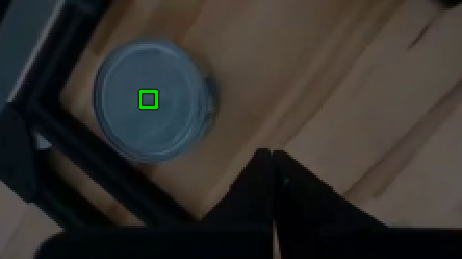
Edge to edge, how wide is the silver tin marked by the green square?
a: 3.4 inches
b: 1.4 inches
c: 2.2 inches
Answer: a
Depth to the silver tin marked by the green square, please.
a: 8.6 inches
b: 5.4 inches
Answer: a
